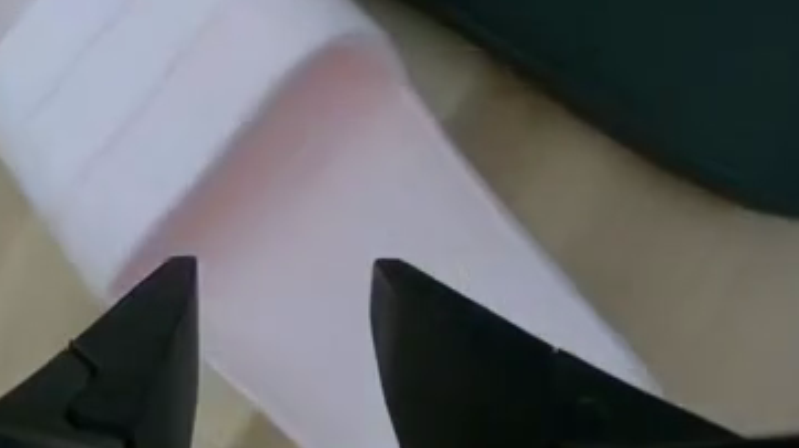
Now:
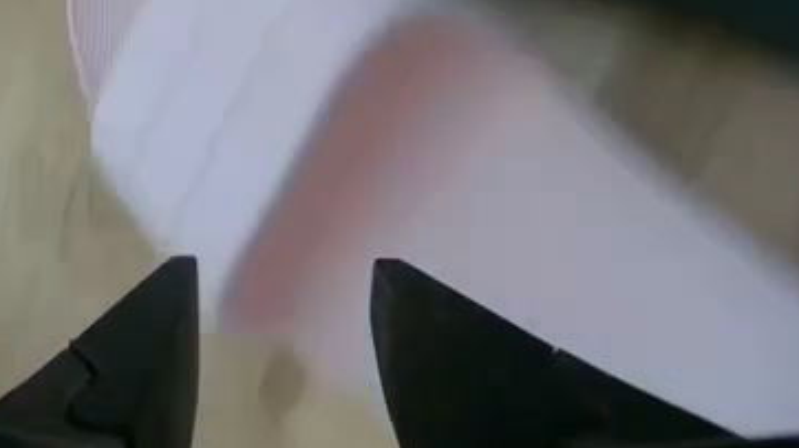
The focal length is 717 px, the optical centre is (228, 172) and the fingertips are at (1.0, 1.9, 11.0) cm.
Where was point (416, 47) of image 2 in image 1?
[333, 70]
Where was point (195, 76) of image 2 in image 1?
[114, 57]
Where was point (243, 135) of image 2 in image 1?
[163, 124]
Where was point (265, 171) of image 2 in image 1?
[183, 162]
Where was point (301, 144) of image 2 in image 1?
[224, 143]
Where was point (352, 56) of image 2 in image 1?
[287, 71]
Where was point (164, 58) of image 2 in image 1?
[79, 32]
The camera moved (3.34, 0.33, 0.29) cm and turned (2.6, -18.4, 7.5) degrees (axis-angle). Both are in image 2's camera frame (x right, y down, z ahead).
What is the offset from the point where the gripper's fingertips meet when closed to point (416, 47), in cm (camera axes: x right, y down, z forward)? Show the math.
Same point in image 1: (333, 70)
Lens distortion: small
Without the rotation = (333, 70) rotated by (-2.6, 18.4, -7.5) degrees = (573, 64)
Parallax in x = 573 − 416 = 157 px
Pixels from centre = 573 − 228 = 345 px
Depth = (focal length × move right − pixels from centre × move ahead) / parallax = (717 × 3.34 − 345 × 0.29) / 157 = (2394.78 − 100.05) / 157 = 2294.73 / 157 = 14.6 cm
Right of the camera = (x − centre x) × depth / focal length = (416 − 228) × 14.6 / 717 = 3.8 cm
Down from the camera = (y − centre y) × depth / focal length = (47 − 172) × 14.6 / 717 = -2.5 cm
From the fingertips = (right, down, depth) − fingertips = (3.8, -2.5, 14.6) − (1.0, 1.9, 11.0) = (2.8, -4.4, 3.6) cm
Would closing now pinch that exact spot? no
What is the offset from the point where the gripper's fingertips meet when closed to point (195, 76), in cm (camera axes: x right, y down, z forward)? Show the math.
Same point in image 1: (114, 57)
Lens distortion: small
Without the rotation = (114, 57) rotated by (-2.6, 18.4, -7.5) degrees = (334, 91)
Parallax in x = 334 − 195 = 139 px
Pixels from centre = 334 − 228 = 106 px
Depth = (focal length × move right − pixels from centre × move ahead) / parallax = (717 × 3.34 − 106 × 0.29) / 139 = (2394.78 − 30.74) / 139 = 2364.04 / 139 = 17.0 cm
Right of the camera = (x − centre x) × depth / focal length = (195 − 228) × 17.0 / 717 = -0.8 cm
Down from the camera = (y − centre y) × depth / focal length = (76 − 172) × 17.0 / 717 = -2.3 cm
From the fingertips = (right, down, depth) − fingertips = (-0.8, -2.3, 17.0) − (1.0, 1.9, 11.0) = (-1.8, -4.2, 6.0) cm
Would closing now pinch that exact spot? no
